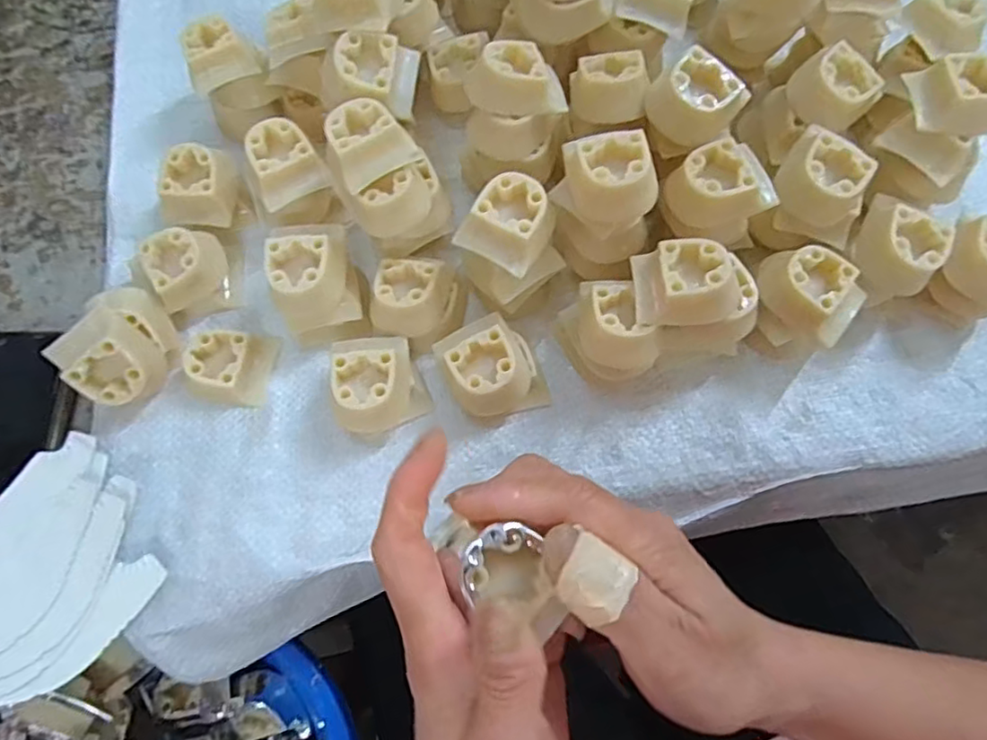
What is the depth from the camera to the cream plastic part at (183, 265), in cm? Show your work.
Edges: (148, 283), (222, 245)
Actual size parallel to the image plane ≈ 4.3 cm
Size in pixels = √((222 − 148)² + (283 − 245)²) = 83 px
Focal length ≈ 630 px
Distance = focal length × actual size / size in pixels = 630 × 4.3 / 83 = 32.6 cm
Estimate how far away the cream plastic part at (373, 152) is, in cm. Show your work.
Edges: (334, 176), (409, 133)
Actual size parallel to the image plane ≈ 4.0 cm
Size in pixels = √((409 − 334)² + (176 − 133)²) = 86 px
Distance = focal length × actual size / size in pixels = 630 × 4.0 / 86 = 29.3 cm
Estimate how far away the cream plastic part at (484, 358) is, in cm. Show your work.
Edges: (473, 321), (516, 412)
Actual size parallel to the image plane ≈ 4.9 cm
Size in pixels = √((516 − 473)² + (412 − 321)²) = 101 px
Distance = focal length × actual size / size in pixels = 630 × 4.9 / 101 = 30.6 cm
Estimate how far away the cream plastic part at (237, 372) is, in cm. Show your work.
Edges: (182, 356), (277, 356)
Actual size parallel to the image plane ≈ 4.8 cm
Size in pixels = 277 − 182 = 95 px
Distance = focal length × actual size / size in pixels = 630 × 4.8 / 95 = 31.8 cm
